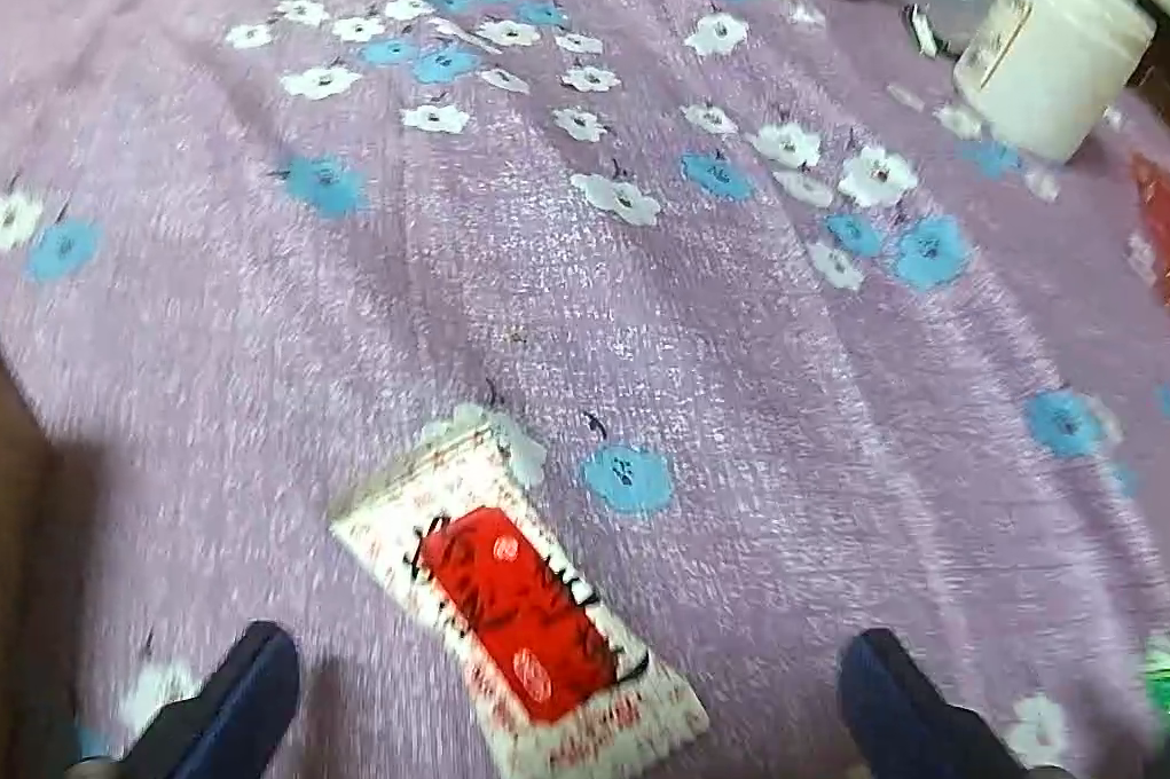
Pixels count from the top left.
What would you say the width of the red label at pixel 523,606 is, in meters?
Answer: 0.020 meters.
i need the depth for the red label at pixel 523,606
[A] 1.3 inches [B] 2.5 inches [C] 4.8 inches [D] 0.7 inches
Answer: [C]
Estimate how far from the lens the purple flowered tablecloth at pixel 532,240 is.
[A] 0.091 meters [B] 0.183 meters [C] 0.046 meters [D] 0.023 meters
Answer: [B]
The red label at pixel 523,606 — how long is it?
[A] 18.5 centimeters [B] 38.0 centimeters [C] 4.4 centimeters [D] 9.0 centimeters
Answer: [C]
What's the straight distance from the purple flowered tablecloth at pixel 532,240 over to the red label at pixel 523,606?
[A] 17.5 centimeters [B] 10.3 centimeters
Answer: [B]
